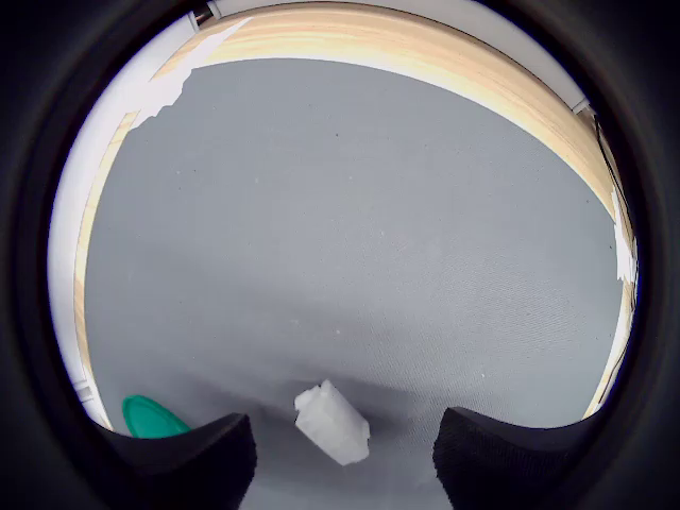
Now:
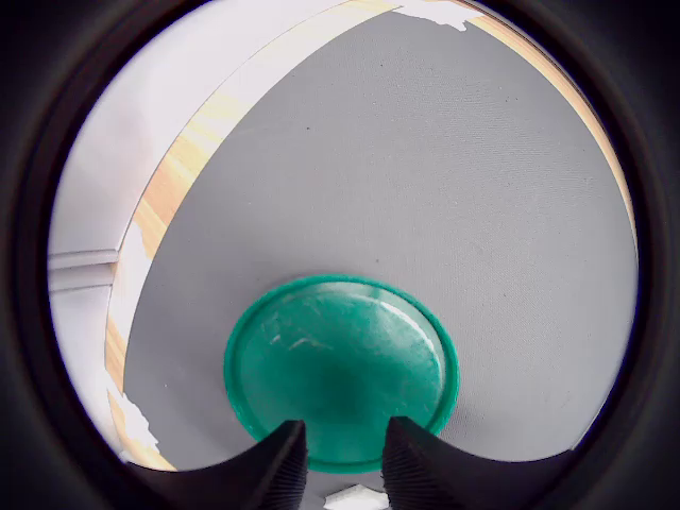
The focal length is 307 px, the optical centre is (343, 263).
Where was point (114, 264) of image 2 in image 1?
[89, 387]
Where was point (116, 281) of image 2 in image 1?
[93, 396]
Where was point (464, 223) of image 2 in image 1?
[162, 353]
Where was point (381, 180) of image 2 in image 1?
[124, 335]
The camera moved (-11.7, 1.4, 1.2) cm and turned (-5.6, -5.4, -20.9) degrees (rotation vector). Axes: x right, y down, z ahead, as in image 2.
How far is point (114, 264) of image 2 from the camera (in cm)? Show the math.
Same point in image 1: (89, 387)
Lens distortion: too large to triangulate
Depth by eye ≈ 11.3 cm
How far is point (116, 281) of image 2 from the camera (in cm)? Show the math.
Same point in image 1: (93, 396)
Lens distortion: too large to triangulate
Depth by eye ≈ 11.3 cm
